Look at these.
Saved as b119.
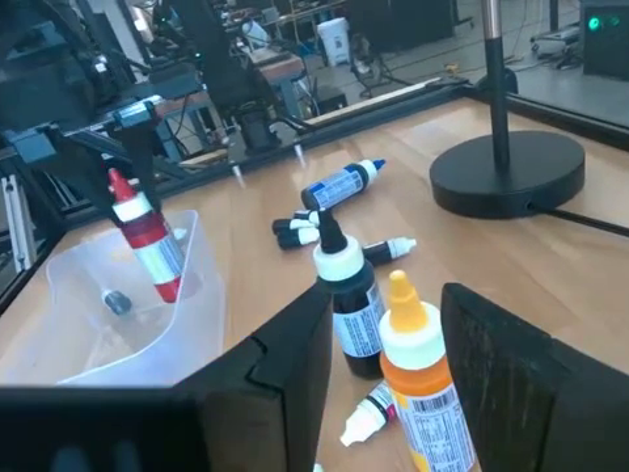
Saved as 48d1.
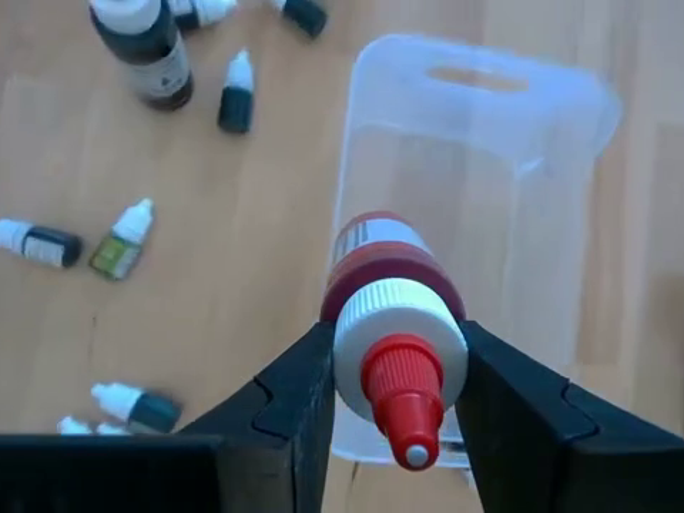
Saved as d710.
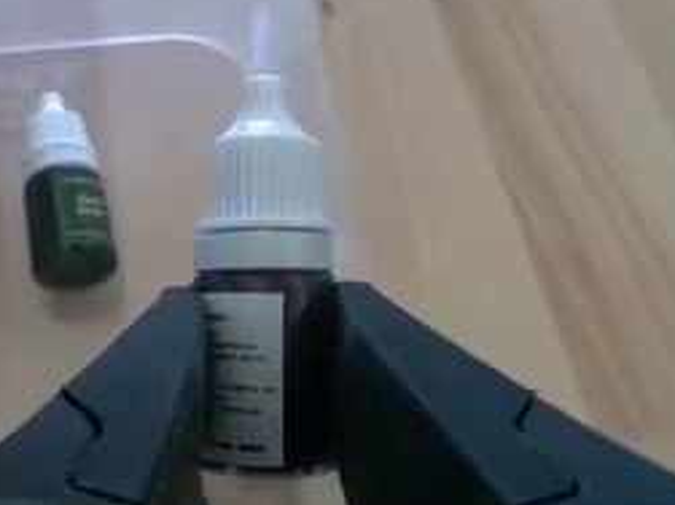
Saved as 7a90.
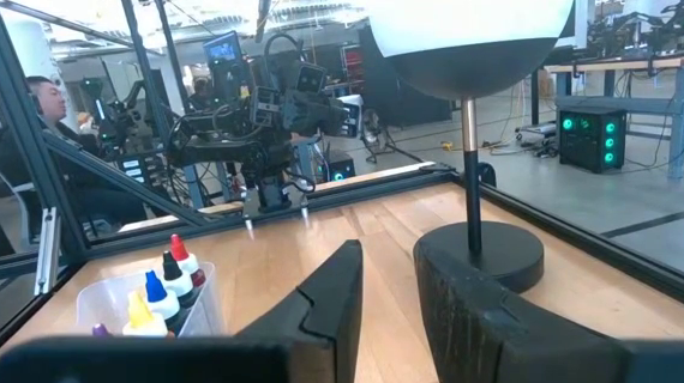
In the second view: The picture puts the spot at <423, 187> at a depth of 30 cm.
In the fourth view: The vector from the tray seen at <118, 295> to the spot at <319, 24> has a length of 400 cm.
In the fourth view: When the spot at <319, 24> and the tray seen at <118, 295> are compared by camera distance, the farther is the spot at <319, 24>.
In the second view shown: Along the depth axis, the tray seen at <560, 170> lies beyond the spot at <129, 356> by 6 cm.
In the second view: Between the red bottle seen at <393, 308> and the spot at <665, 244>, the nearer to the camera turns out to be the red bottle seen at <393, 308>.
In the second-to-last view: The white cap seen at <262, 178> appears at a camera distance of 11 cm.
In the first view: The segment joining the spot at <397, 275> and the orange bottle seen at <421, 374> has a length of 4 cm.
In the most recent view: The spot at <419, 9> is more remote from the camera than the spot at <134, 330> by 5 cm.
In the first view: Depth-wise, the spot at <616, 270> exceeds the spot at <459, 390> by 19 cm.
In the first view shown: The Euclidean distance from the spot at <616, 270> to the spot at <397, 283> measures 22 cm.
